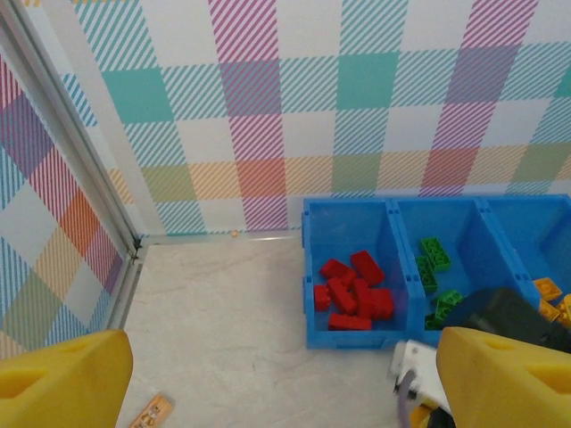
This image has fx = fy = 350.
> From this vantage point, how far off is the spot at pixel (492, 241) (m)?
Approximately 0.542 m.
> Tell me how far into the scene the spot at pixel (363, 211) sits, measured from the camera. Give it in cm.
62.2 cm.
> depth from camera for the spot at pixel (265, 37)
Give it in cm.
Approximately 48.7 cm.
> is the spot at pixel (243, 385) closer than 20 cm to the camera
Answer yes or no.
No
